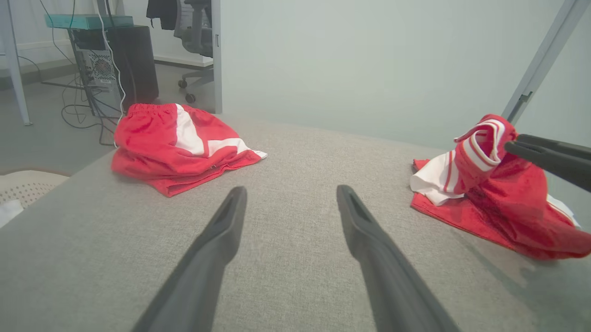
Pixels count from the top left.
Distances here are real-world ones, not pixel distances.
Euclidean distance the spot at pixel column 478, row 175 to the spot at pixel column 389, row 154	6.8 inches
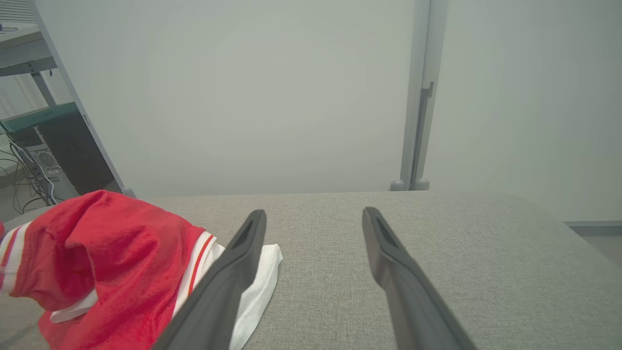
Euclidean distance the spot at pixel column 537, row 336 to the spot at pixel column 403, row 106	20.1 inches
